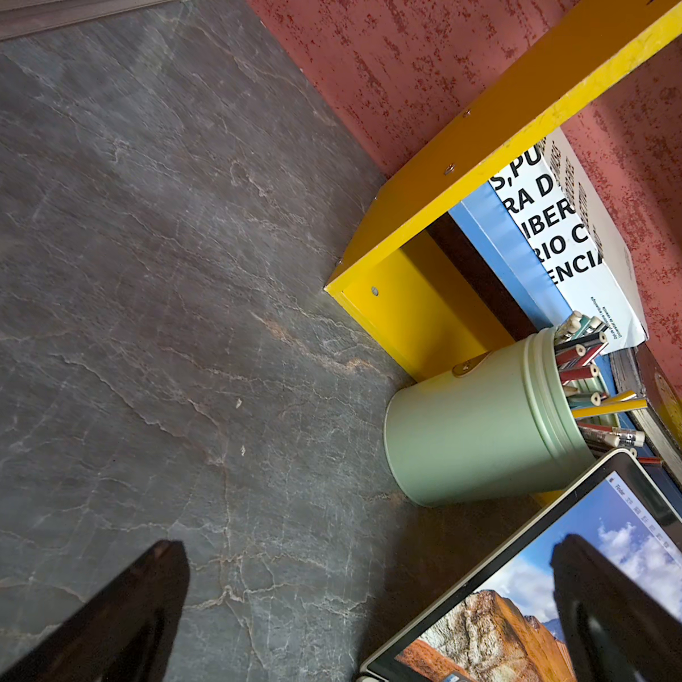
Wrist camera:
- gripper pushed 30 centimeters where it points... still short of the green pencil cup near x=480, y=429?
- No.
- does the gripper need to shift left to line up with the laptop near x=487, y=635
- No.
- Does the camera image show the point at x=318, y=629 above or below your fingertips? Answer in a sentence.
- In the camera image, the point at x=318, y=629 is below the fingertips.
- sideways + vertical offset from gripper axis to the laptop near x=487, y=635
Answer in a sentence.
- The sideways and vertical offset from the gripper's axis to the laptop near x=487, y=635 is 7.2 centimeters to the right and 16.7 centimeters down.
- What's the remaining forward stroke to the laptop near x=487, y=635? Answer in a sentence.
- The remaining forward travel before the fingers are even with the laptop near x=487, y=635 is 6.9 centimeters.
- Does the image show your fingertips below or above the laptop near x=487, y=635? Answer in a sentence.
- In the image, the fingertips are above the laptop near x=487, y=635.
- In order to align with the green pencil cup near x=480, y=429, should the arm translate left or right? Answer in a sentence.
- From the hand's current position, the green pencil cup near x=480, y=429 is to the right.
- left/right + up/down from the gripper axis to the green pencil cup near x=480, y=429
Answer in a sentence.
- The in-plane displacement from the gripper axis to the green pencil cup near x=480, y=429 amounts to 8.0 centimeters to the right and 9.1 centimeters down.
